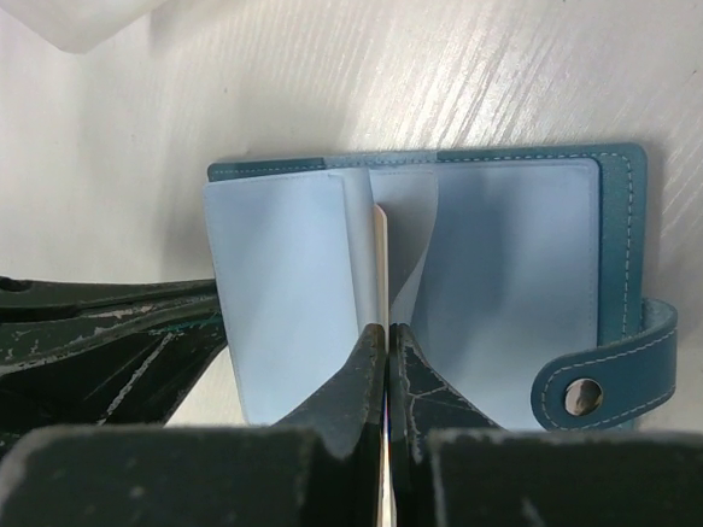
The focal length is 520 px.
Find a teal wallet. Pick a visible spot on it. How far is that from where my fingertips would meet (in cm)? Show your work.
Where the fingertips would meet: pixel (387, 333), depth: about 15.0 cm
Teal wallet: pixel (475, 245), depth: about 16.0 cm
Forward = object depth - fingertip depth = 16.0 - 15.0 = 1.0 cm
Right of the fingertips: about 2.7 cm
Down from the fingertips: about -2.6 cm
Distance = sqrt(forward^2 + right^2 + down^2) = sqrt(1.0^2 + 2.7^2 + (-2.6)^2) = 3.9 cm
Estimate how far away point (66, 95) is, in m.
0.242
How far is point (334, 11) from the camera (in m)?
0.167
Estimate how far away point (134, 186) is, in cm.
23.7
